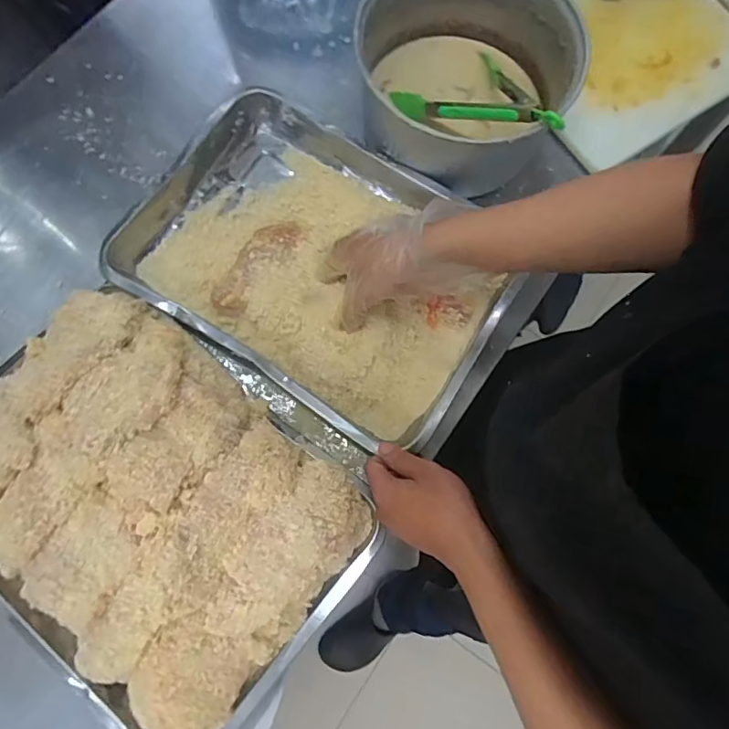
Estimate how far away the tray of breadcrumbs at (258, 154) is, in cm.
54.1
